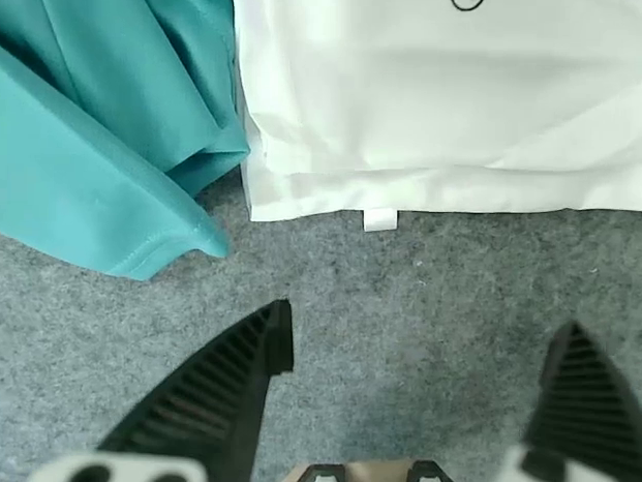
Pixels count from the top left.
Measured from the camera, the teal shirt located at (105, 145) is 13 cm away.
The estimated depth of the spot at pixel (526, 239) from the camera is 20 cm.
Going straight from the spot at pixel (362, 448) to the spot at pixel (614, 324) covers 13 cm.
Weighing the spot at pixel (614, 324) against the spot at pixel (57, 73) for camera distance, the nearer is the spot at pixel (57, 73).
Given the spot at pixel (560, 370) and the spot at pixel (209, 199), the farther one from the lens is the spot at pixel (209, 199).
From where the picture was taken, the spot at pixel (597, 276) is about 21 cm away.
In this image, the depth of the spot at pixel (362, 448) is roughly 24 cm.
